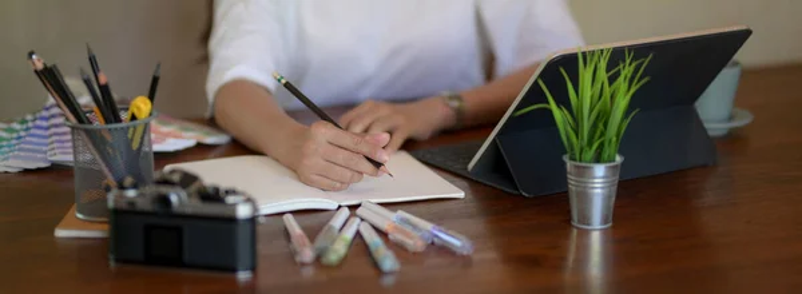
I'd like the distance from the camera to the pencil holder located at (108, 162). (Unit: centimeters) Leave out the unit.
122.5

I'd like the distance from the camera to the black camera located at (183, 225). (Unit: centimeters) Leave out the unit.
111.3

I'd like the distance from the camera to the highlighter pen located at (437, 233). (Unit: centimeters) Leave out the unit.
120.1

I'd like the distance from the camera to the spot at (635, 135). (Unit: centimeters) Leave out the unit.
142.2

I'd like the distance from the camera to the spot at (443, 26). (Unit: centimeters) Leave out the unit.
185.9

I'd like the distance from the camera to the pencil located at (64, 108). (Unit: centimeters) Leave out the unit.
122.9

